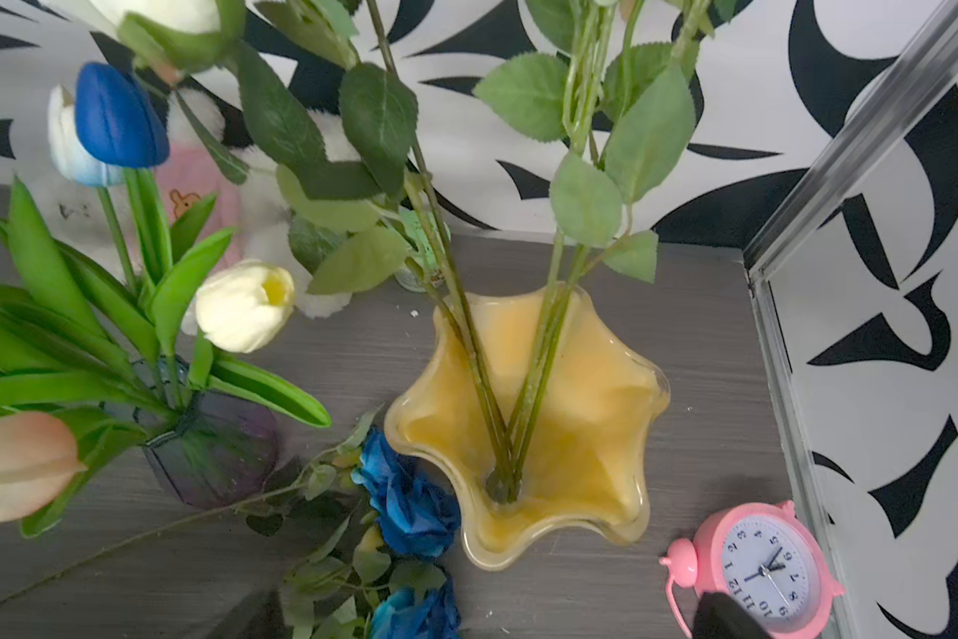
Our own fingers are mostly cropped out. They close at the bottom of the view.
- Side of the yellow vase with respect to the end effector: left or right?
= right
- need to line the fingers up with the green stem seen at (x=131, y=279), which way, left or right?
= left
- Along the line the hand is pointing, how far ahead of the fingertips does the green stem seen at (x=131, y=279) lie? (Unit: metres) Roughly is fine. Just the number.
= 0.20
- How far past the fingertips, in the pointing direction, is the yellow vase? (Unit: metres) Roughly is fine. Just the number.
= 0.18
